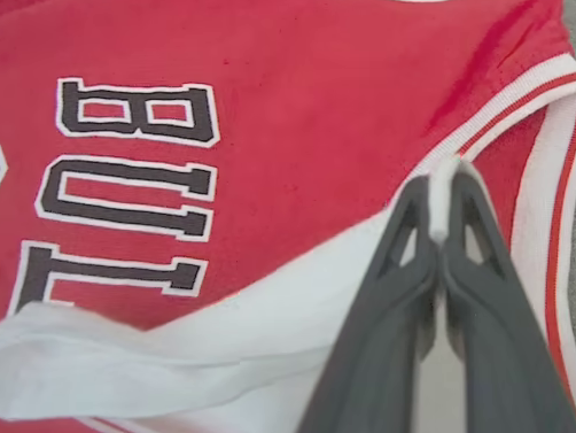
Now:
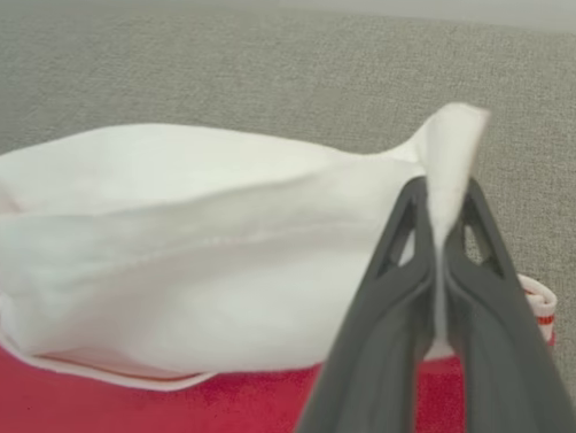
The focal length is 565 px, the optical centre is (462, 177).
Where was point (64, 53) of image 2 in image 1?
out of view
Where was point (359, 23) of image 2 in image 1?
out of view
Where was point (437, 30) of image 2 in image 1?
out of view
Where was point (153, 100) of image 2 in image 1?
out of view
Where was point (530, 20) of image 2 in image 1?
out of view
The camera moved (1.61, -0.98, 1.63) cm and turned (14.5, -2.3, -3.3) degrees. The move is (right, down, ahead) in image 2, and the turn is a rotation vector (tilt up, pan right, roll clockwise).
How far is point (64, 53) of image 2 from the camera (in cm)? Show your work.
Match in image 1: out of view, so can't triangulate
Depth by eye ≈ 31.9 cm
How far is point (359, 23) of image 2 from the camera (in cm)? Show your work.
Match in image 1: out of view, so can't triangulate
Depth by eye ≈ 34.6 cm
